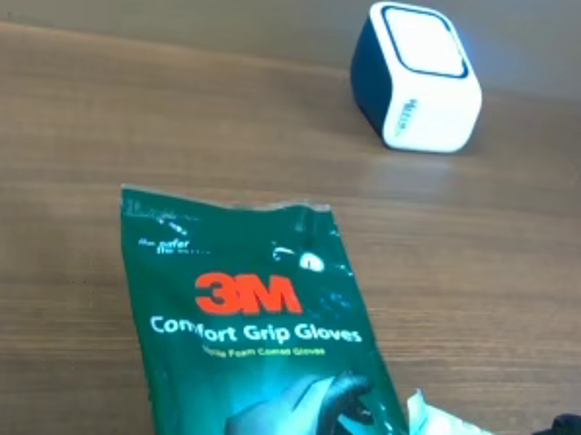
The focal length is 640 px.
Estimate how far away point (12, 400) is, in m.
0.280
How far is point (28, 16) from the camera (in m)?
0.574
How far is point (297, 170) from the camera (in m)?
0.487
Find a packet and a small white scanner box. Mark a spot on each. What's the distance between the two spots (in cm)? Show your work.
Packet: pixel (273, 398), depth ≈ 28.7 cm
Small white scanner box: pixel (412, 75), depth ≈ 52.6 cm
Difference across the image ≈ 24.0 cm
Depth difference = 52.6 - 28.7 = 23.9 cm
Total distance = sqrt(difference across the image^2 + depth difference^2) = sqrt(24.0^2 + 23.9^2) = 33.9 cm
